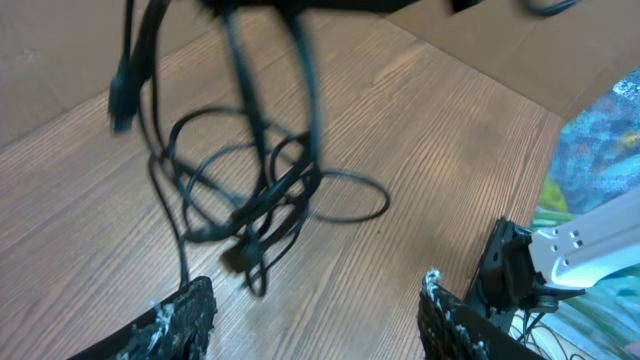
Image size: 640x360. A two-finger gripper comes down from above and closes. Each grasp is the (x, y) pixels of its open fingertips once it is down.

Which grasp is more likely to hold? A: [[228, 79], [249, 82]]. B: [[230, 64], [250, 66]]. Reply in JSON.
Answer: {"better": "B", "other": "slips"}

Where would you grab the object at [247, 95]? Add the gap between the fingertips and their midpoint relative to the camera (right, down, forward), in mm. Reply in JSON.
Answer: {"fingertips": [[236, 82], [241, 47]], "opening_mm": 90, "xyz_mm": [-140, -197, 550]}

